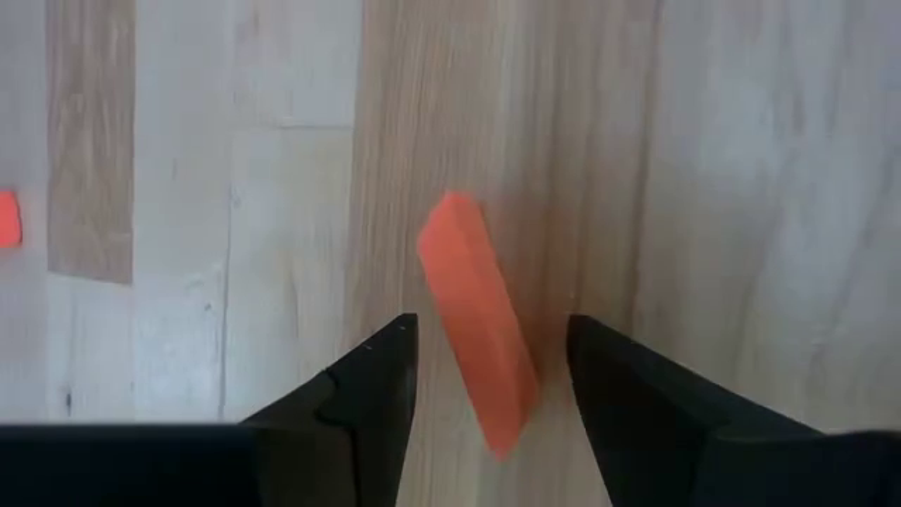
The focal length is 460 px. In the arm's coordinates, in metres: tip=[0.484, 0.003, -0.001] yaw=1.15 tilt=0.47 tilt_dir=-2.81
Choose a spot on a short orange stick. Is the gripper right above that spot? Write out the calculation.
Short orange stick: at (479, 338)
Going straight down, the gripper lands at: (495, 333)
Offset right in the picture ≈ -0.003 m
Offset up in the picture ≈ -0.001 m
Picture right, in the arm's axes = (cos(yaw), sin(yaw)) = (cos(1.15), sin(1.15)) = (0.408, 0.913)
Picture up, in the arm's axes = (-sin(yaw), cos(yaw)) = (-0.913, 0.408)
Move = offset right · picture right + offset up · picture up = -0.003 · (0.408, 0.913) + (-0.001) · (-0.913, 0.408) = (0.000, -0.003) m
Goal = tip + move = (0.484, 0.003) + (0.000, -0.003) = (0.484, 0.000) m
Distance to move = √(0.000² + (-0.003)²) = 0.003 m
Lined up (within 0.02 m)? 0.003 < 0.02, so yes
